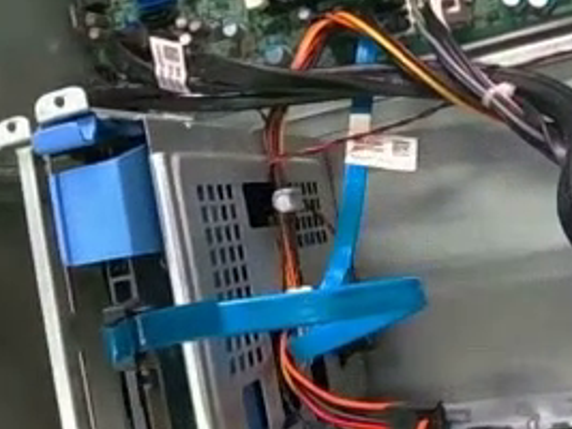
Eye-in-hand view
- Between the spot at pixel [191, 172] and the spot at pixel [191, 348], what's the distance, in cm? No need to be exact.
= 5
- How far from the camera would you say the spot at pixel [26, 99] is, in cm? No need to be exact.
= 33
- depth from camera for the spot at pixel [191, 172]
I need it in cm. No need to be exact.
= 25
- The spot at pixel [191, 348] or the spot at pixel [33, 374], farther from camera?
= spot at pixel [33, 374]
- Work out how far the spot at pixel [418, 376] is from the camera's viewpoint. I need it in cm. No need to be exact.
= 36
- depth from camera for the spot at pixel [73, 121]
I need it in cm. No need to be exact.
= 23
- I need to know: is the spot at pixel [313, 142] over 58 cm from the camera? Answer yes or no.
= No.
